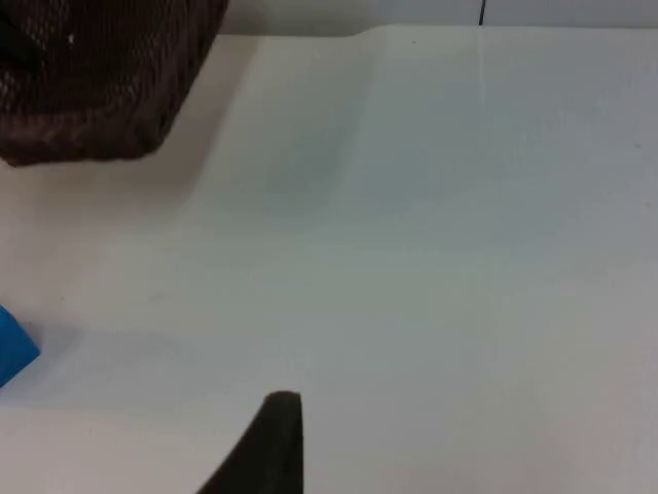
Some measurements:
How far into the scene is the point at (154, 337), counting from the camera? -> approximately 45.6 centimetres
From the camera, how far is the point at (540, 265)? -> approximately 48.5 centimetres
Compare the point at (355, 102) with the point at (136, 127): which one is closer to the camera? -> the point at (136, 127)
